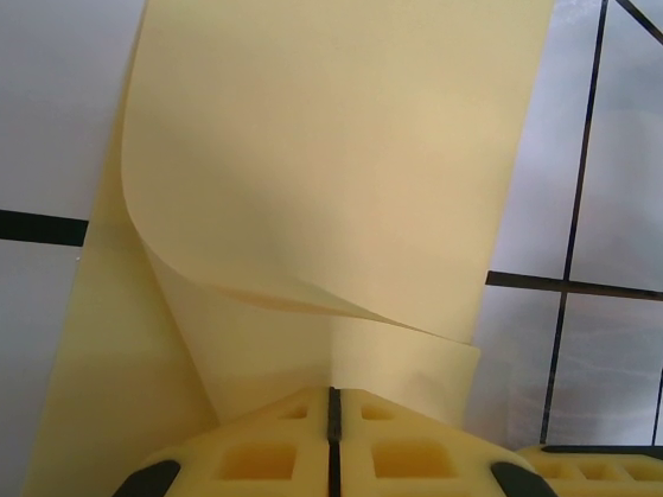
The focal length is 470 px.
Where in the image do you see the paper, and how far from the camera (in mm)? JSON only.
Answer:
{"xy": [331, 166], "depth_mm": 95}

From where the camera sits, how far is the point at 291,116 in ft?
0.289

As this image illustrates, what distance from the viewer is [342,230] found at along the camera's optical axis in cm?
9.8

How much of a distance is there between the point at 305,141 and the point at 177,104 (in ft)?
0.083

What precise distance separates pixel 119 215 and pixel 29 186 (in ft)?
0.041

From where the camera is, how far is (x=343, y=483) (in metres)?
0.061

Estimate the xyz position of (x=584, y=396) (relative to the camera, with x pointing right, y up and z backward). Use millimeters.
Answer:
(92, -54, -170)

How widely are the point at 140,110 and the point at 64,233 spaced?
2.2 centimetres

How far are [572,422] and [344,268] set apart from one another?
0.398 feet

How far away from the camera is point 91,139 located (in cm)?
6.9

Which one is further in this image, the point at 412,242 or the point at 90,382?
the point at 412,242

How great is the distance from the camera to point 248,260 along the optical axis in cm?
8.6

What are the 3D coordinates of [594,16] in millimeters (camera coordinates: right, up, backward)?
(85, 75, -150)

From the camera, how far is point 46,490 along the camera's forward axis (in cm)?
7.0

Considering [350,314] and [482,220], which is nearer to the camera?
[350,314]

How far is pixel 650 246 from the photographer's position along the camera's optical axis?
193mm

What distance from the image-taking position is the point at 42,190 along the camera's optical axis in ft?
0.216

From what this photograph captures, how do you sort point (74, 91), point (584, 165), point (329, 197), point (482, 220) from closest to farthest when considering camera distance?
1. point (74, 91)
2. point (329, 197)
3. point (482, 220)
4. point (584, 165)
